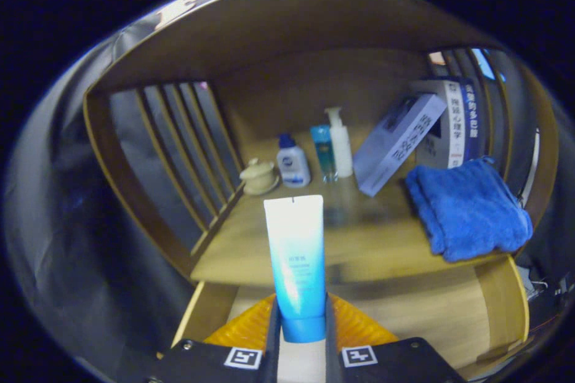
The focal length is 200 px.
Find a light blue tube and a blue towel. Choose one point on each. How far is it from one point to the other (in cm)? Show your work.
Light blue tube: at (295, 213), depth ≈ 11.4 cm
Blue towel: at (473, 215), depth ≈ 18.1 cm
Difference across the image ≈ 21.1 cm
Depth difference = 18.1 − 11.4 = 6.7 cm
Total distance = √(difference across the image² + depth difference²) = √(21.1² + 6.7²) = 22.1 cm
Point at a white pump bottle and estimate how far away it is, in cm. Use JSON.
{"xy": [338, 132], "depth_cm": 37.7}
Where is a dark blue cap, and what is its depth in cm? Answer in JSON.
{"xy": [287, 143], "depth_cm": 38.1}
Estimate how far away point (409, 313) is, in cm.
26.0
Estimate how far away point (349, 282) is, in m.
0.225
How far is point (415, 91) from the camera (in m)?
0.291
